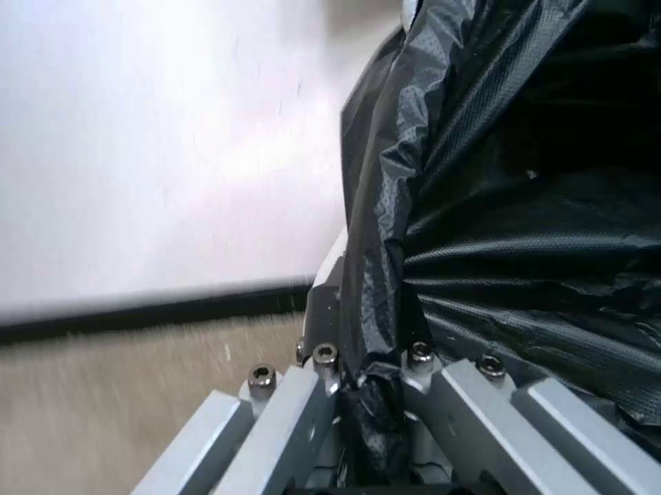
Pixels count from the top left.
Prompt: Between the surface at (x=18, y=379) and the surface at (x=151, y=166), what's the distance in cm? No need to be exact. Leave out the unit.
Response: 32

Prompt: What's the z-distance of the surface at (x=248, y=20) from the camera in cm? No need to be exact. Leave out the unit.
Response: 39

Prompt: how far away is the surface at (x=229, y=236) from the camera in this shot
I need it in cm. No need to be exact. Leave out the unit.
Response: 50

